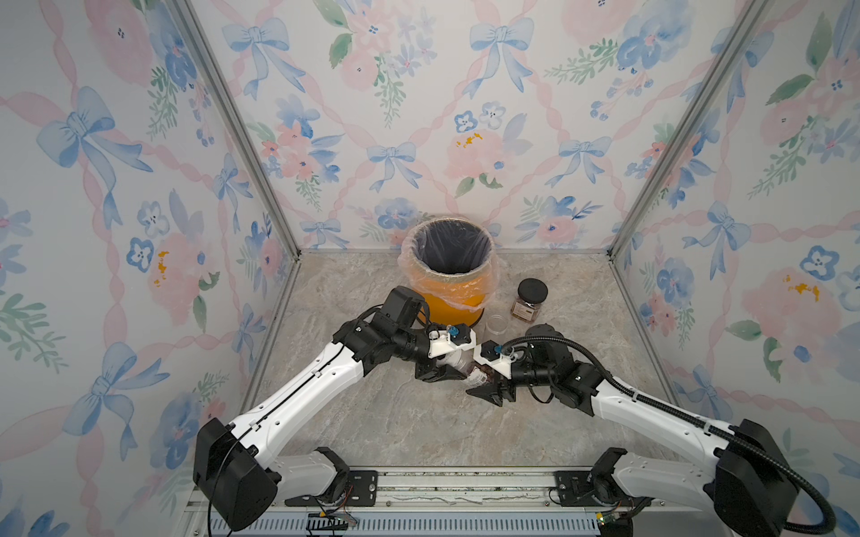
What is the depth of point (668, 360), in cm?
99.5
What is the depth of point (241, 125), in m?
0.89
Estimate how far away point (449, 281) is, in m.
0.81
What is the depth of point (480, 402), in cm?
88.9
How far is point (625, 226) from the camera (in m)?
1.17
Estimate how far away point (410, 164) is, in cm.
101.0
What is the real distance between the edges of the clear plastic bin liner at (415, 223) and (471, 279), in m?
0.24
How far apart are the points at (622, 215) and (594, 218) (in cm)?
9.3
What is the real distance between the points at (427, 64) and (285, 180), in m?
0.54
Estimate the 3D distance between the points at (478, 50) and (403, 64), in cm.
18.2
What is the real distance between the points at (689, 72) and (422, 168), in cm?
70.7
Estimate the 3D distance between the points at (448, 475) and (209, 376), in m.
0.62
